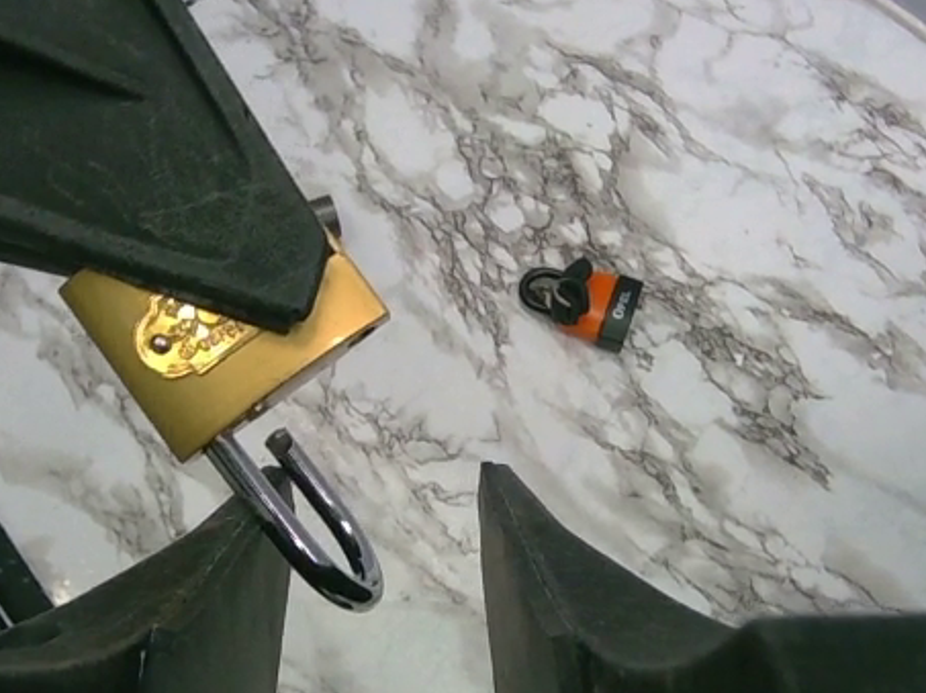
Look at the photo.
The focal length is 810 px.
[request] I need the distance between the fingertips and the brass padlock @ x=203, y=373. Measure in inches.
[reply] 1.9
